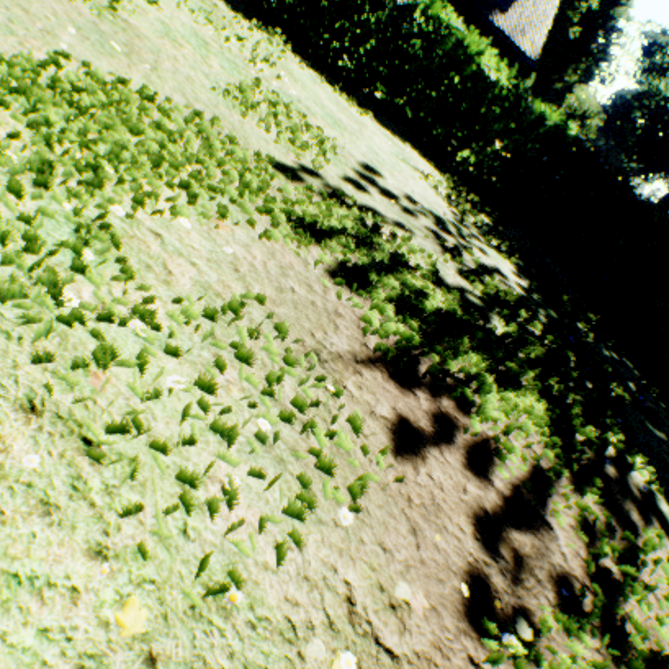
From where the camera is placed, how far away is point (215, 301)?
3.01m

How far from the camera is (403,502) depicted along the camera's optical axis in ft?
9.07

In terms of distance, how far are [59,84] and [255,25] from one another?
669 cm

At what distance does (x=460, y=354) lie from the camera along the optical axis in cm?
451

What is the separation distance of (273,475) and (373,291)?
95.5 inches

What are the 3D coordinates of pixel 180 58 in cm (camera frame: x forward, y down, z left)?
(599, -316, 176)

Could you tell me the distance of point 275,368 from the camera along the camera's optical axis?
2.90 meters

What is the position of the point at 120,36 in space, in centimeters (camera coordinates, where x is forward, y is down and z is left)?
(535, -305, 220)

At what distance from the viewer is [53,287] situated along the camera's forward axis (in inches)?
85.5

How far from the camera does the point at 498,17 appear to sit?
1951 cm

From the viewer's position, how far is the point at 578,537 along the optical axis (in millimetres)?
3704

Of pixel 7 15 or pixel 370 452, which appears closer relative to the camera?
pixel 370 452

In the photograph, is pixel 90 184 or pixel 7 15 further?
pixel 7 15

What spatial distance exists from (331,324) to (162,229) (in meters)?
1.29

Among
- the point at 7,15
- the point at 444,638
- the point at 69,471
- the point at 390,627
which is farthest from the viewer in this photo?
the point at 7,15

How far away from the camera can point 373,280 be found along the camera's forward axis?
465 cm

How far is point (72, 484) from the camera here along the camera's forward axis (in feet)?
5.69

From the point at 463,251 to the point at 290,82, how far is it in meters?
3.74

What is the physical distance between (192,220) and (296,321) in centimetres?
101

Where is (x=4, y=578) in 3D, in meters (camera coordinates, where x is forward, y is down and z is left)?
(1.43, 0.68, 0.92)

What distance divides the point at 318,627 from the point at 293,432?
91 cm

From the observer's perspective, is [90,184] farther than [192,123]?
No

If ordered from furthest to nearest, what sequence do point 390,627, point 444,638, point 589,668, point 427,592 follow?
point 589,668 → point 427,592 → point 444,638 → point 390,627
